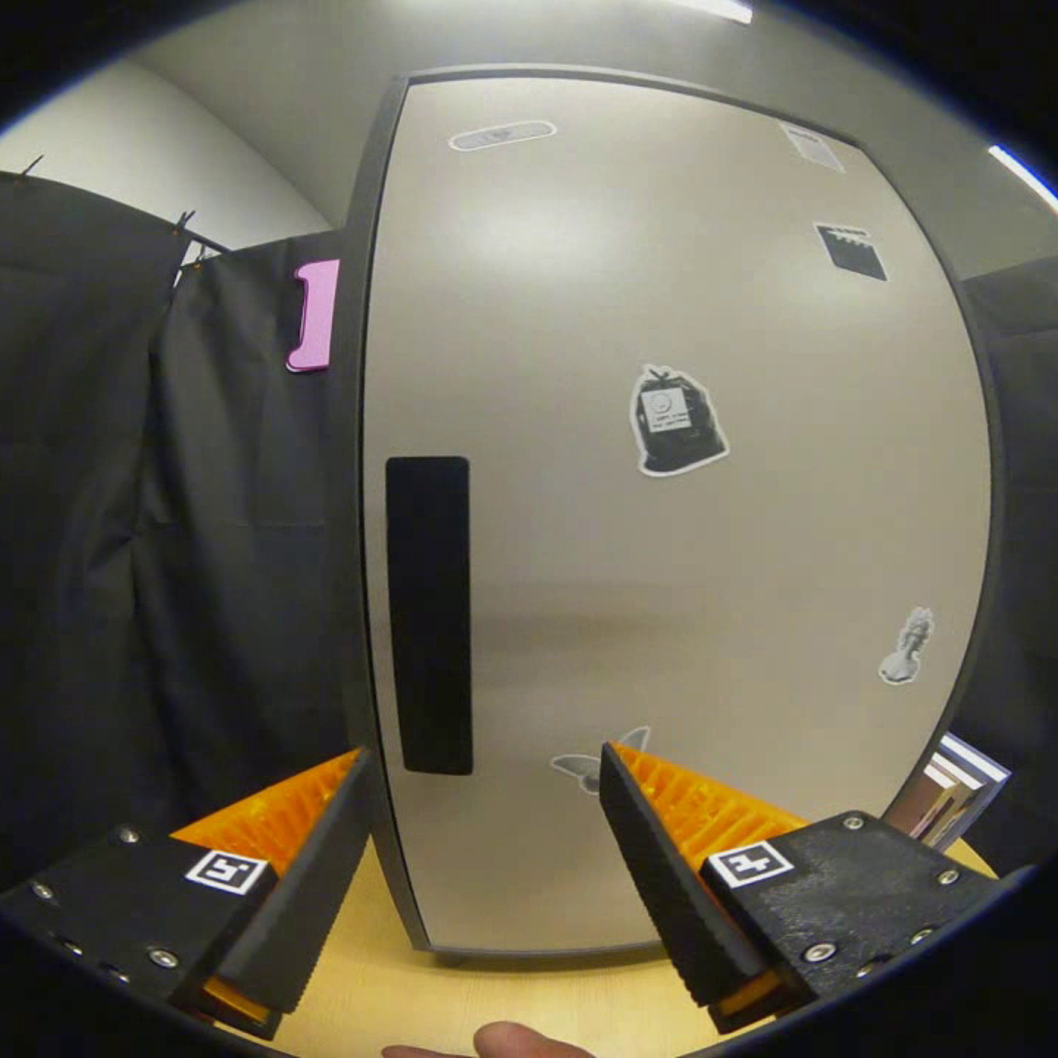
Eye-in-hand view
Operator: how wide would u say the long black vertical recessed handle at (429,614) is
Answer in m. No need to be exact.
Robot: about 0.03 m
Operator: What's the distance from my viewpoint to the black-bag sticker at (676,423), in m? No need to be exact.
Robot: about 0.18 m
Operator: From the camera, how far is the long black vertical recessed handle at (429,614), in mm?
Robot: about 199 mm
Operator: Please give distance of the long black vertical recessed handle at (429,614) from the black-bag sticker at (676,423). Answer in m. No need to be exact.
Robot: about 0.14 m
